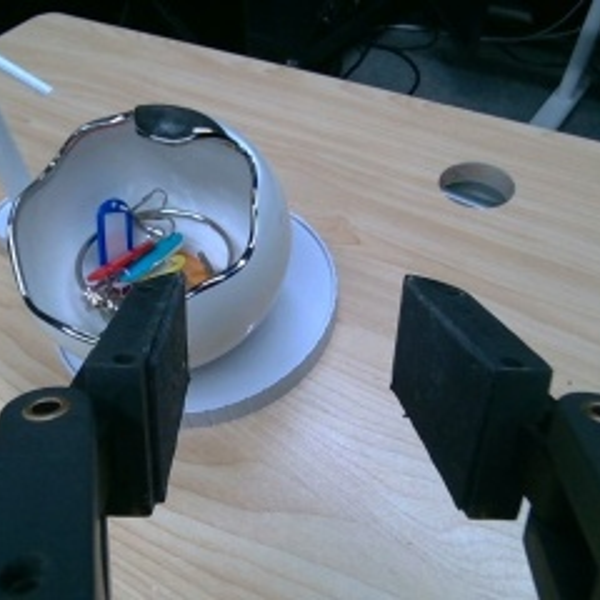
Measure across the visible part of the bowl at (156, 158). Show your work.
True span ≈ 13.6 cm
Edges: (8, 220), (287, 245)
Span in the image = sqrt((287 - 8)^2 + (245 - 220)^2) = 280 px
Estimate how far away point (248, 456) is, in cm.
26.6
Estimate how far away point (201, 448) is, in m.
0.271
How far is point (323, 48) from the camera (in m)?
1.606
